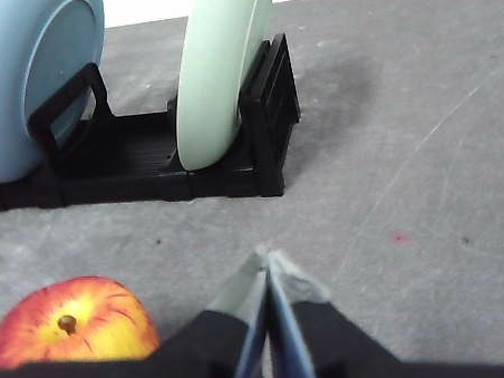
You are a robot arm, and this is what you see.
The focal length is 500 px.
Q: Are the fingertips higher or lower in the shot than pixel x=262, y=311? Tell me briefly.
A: In the shot, the fingertips appear higher than pixel x=262, y=311.
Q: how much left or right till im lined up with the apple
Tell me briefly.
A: 78 millimetres left, more or less.
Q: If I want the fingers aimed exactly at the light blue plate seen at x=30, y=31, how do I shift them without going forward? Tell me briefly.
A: Move the gripper 158 millimetres left and 35 millimetres up.
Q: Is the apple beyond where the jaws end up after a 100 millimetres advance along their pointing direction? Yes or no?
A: No.
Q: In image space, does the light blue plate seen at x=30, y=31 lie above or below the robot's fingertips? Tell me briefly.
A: In the image, the light blue plate seen at x=30, y=31 is above the robot's fingertips.
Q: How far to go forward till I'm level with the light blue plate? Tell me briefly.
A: 231 millimetres or so.
